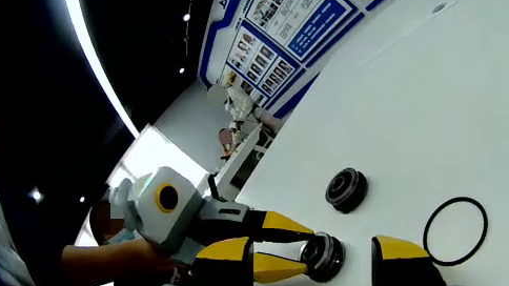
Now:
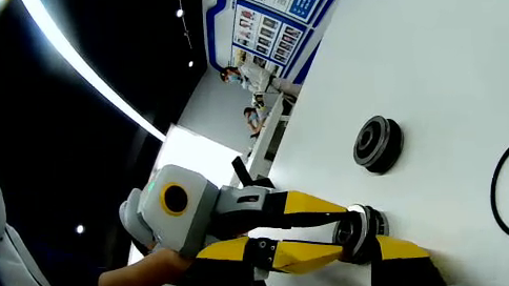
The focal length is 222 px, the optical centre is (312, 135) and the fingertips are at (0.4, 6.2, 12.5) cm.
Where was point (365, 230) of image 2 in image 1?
[326, 252]
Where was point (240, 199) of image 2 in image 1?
[221, 210]
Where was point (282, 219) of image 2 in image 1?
[258, 232]
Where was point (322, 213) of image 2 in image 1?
[294, 232]
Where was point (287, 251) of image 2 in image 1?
[262, 261]
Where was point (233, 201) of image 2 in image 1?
[215, 211]
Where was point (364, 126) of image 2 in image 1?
[338, 174]
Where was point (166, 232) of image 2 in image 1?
[154, 225]
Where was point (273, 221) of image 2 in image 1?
[252, 235]
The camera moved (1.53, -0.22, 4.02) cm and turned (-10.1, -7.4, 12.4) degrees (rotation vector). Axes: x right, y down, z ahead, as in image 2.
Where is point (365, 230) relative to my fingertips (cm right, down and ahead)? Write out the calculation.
Match in image 1: (326, 252)
Lens distortion: too large to triangulate
Estimated depth: about 12.4 cm
Right of the camera: about 3.2 cm
Down from the camera: about 5.8 cm
From the fingertips = (right, down, depth) - fingertips = (3.2, 5.8, 12.4) - (0.4, 6.2, 12.5) = (2.8, -0.4, -0.1) cm
If I closed now, would that point be between the fingertips? maybe
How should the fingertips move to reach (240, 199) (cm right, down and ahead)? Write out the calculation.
Match in image 1: (221, 210)
Lens distortion: large, but it mostly cancels out here
With the camera's turn undone = (221, 210) rotated by (10.1, 7.4, -12.4) degrees = (269, 180)
Disparity in x = 269 - 240 = 29 px
Pixels from centre = 269 - 312 = -43 px
Depth = (focal length * move right - pixels from centre * move ahead) / disparity = (222 * 1.53 - (-43) * 4.02) / 29 = (339.66 - (-172.86)) / 29 = 512.52 / 29 = 17.7 cm
Right of the camera: about -6.1 cm
Down from the camera: about 5.4 cm
From the fingertips = (right, down, depth) - fingertips = (-6.1, 5.4, 17.7) - (0.4, 6.2, 12.5) = (-6.5, -0.8, 5.2) cm
If I closed now, would that point be between the fingertips? no
